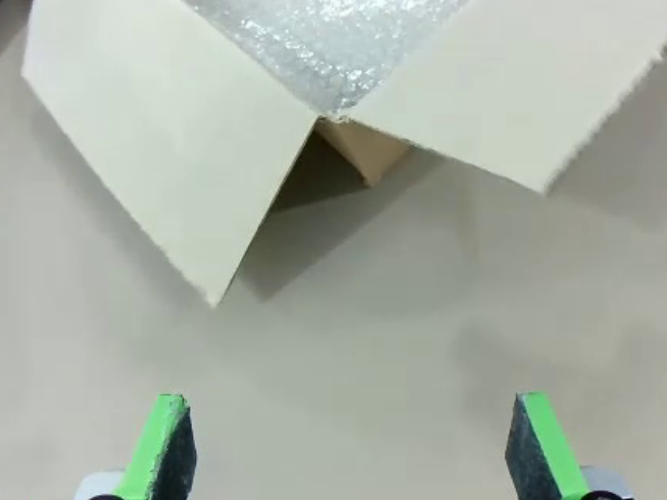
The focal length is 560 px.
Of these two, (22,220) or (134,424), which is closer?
(134,424)

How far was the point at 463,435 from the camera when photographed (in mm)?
280

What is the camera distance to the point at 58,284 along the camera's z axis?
343mm

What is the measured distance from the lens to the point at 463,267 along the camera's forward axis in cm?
29.8

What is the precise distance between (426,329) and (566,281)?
0.266 feet

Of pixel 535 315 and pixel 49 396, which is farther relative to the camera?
pixel 49 396

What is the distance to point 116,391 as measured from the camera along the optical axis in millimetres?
320

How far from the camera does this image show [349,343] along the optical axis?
0.301 m

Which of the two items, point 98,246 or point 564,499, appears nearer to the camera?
point 564,499

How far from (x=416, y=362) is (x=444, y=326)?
0.95 inches

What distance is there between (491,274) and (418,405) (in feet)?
0.263

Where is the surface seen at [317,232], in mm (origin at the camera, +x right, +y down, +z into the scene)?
(-9, -10, 317)

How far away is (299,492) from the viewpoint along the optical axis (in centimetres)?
28.8

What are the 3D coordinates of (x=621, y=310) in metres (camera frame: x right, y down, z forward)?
(0.156, 0.032, 0.277)

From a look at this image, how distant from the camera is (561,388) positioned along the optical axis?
0.275 meters

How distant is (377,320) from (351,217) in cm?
5.9

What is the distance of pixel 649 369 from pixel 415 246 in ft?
0.483

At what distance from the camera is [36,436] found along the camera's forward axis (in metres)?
0.325

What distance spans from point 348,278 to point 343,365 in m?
0.048

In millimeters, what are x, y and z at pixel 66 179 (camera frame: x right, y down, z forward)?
(-184, -49, 357)

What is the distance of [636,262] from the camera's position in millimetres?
281

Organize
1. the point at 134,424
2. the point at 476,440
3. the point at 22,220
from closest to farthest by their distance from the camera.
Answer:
the point at 476,440, the point at 134,424, the point at 22,220

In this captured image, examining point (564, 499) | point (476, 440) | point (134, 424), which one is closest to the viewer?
point (564, 499)
